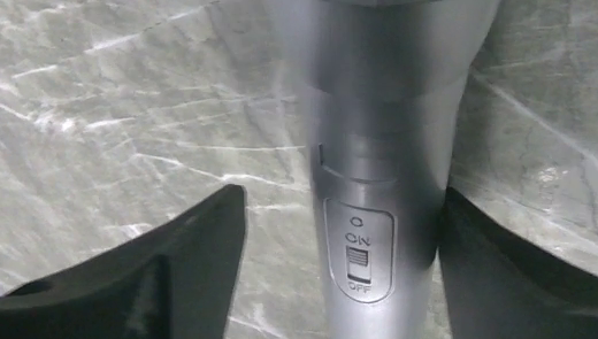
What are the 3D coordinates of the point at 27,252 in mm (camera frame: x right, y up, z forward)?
(-148, -45, 297)

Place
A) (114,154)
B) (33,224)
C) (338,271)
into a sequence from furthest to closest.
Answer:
(33,224)
(114,154)
(338,271)

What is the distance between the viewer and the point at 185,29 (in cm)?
14.9

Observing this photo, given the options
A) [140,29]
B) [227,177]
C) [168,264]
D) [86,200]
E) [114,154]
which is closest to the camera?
[168,264]

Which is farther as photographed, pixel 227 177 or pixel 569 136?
pixel 227 177

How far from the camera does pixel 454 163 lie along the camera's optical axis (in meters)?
0.14

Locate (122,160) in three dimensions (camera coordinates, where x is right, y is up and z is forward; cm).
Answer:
(-6.8, 0.4, 20.4)

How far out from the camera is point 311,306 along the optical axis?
0.707ft

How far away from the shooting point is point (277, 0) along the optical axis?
0.08m

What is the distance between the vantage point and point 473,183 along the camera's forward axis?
0.14m

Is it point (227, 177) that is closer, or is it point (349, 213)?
point (349, 213)

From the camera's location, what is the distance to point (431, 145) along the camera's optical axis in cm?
10.3

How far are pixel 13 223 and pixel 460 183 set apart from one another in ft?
0.79

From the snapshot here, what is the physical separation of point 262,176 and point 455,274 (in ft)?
0.28

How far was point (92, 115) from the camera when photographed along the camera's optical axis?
194 mm

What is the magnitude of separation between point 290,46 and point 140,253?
47 millimetres

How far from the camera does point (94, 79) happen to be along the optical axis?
0.18 metres

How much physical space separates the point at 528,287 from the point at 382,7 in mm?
47

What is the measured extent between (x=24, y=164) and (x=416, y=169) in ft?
0.65

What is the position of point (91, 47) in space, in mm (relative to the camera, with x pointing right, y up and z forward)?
(-68, 41, 171)

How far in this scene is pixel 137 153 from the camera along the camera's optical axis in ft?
0.65

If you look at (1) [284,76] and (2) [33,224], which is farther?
(2) [33,224]

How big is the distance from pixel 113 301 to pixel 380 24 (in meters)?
0.06
